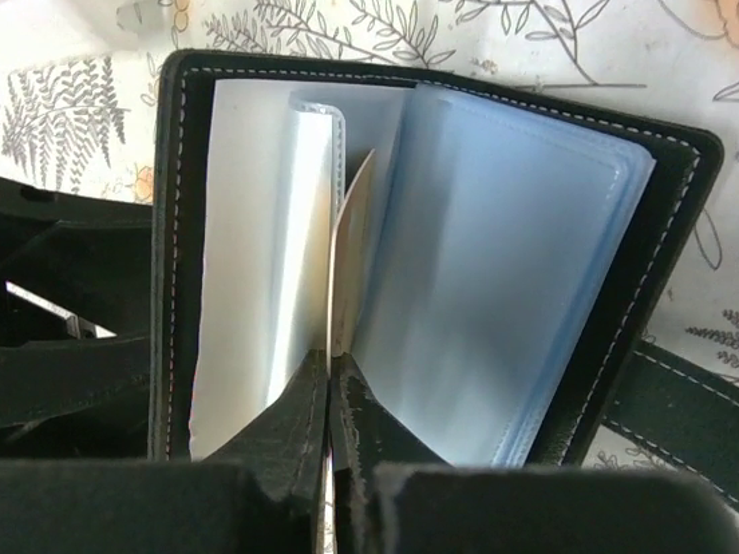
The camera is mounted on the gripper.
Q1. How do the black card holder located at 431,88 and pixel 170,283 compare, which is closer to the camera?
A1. pixel 170,283

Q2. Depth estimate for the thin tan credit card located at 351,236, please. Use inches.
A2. 5.3

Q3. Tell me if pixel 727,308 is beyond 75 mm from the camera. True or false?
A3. True.

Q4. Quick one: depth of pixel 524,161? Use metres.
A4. 0.128

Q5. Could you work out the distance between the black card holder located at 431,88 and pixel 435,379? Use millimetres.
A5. 75

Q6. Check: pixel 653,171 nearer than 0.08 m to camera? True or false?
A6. False.

